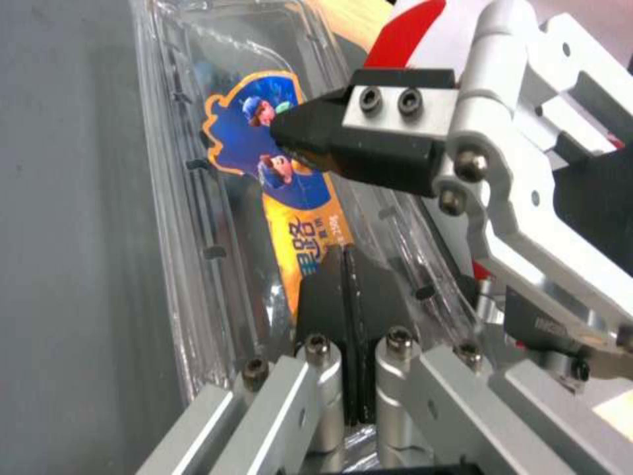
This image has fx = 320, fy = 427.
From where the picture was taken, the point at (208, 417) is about 7.9 cm away.
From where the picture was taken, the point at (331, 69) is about 28.7 cm away.
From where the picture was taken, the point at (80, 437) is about 9.3 cm away.
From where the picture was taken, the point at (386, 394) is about 9.4 cm away.
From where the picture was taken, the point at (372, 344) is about 10.0 cm away.
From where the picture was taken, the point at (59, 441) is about 9.1 cm away.
